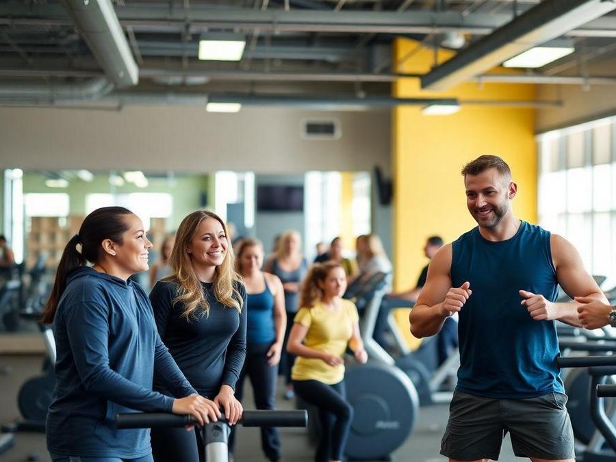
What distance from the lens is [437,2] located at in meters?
7.50

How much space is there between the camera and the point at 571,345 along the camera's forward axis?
3.67 metres

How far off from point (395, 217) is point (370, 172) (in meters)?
1.25

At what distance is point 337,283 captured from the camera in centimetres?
516

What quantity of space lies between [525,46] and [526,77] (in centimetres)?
331

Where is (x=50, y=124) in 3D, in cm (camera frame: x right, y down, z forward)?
(-334, -138, 1201)

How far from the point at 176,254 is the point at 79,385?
1.00m

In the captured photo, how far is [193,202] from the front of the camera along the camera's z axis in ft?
42.6

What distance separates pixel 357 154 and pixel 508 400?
32.1 ft

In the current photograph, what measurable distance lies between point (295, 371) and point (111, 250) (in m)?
2.62

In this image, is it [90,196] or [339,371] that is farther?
[90,196]

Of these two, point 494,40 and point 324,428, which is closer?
point 324,428

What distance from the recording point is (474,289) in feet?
9.40

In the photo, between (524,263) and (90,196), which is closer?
(524,263)

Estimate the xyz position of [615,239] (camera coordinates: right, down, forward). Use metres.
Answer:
(3.30, 0.10, 9.75)

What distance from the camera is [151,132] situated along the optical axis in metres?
12.1

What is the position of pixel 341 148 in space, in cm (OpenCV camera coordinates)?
(45, -113, 1248)

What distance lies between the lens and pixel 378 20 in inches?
279

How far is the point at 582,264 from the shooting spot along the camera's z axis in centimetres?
287

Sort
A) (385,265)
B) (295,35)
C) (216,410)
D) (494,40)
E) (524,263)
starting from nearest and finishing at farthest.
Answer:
(216,410) < (524,263) < (494,40) < (385,265) < (295,35)

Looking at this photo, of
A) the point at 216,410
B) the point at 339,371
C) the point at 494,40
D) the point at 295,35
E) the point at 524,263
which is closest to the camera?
the point at 216,410

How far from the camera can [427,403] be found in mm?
8079

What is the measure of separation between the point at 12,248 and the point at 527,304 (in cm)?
1070
